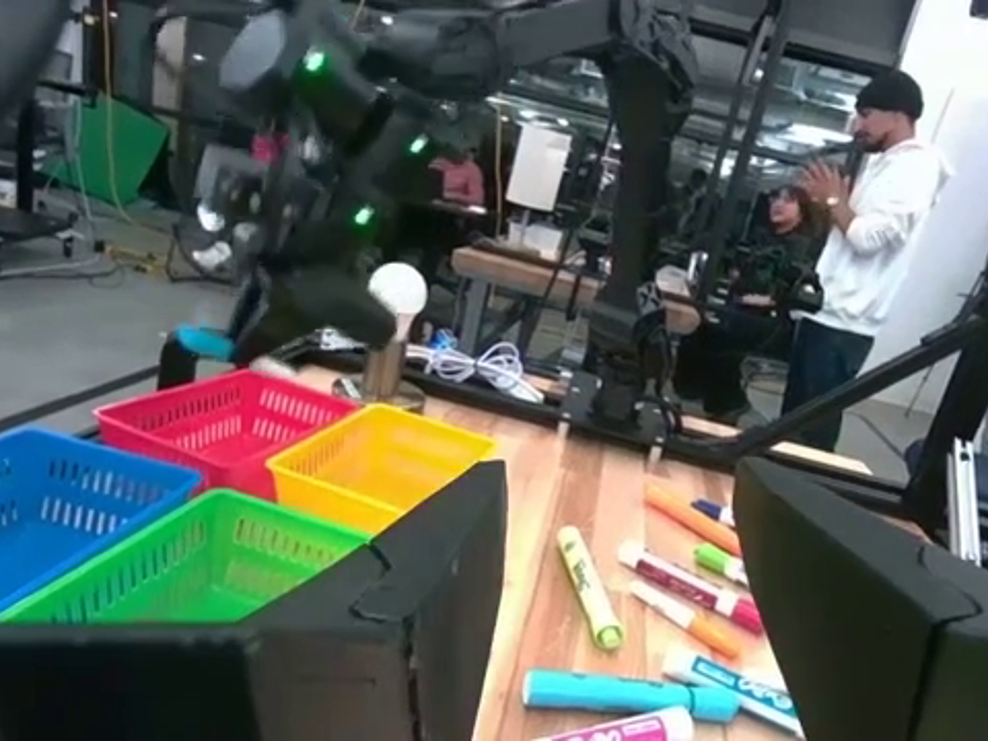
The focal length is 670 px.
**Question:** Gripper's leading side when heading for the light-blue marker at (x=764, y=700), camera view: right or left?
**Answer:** right

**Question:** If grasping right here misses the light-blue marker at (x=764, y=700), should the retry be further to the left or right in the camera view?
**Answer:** right

